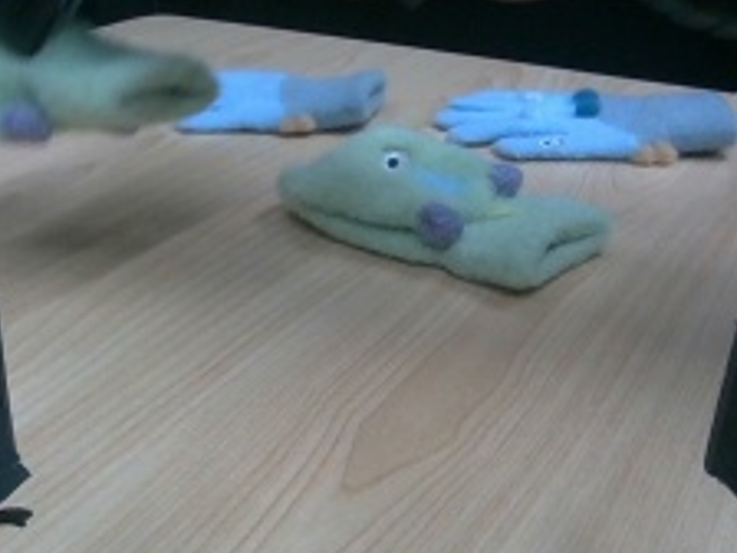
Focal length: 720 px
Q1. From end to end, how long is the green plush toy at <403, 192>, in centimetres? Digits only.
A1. 11.2

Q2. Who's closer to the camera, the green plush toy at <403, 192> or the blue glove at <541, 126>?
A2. green plush toy

